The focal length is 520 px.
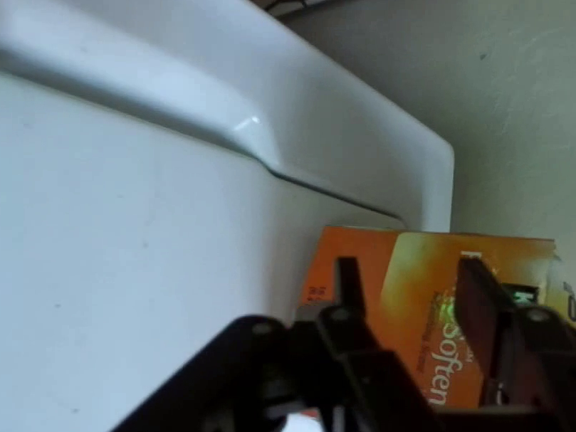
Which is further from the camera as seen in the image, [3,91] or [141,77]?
[141,77]

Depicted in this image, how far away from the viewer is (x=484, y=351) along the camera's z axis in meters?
0.143

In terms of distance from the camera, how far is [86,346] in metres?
0.200

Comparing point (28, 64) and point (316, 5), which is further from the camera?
point (316, 5)

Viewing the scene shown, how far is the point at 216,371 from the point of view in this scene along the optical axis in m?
0.103

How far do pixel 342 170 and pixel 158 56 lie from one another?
0.152 m

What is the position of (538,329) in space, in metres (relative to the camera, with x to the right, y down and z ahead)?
(0.058, 0.026, 0.117)

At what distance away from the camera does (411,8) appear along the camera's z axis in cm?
58.3

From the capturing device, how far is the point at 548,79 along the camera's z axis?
499 millimetres

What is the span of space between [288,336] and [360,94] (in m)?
0.261

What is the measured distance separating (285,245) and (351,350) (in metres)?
0.193

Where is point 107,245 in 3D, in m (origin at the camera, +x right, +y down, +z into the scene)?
(-0.070, 0.012, 0.208)

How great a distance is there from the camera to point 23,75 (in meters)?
0.188

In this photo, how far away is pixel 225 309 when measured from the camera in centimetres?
25.9

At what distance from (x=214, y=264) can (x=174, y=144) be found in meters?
0.060

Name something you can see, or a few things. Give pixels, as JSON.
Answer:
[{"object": "smaller orange-yellow softener box", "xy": [397, 297]}]

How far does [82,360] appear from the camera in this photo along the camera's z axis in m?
0.199

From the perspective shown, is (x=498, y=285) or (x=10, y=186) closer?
(x=498, y=285)
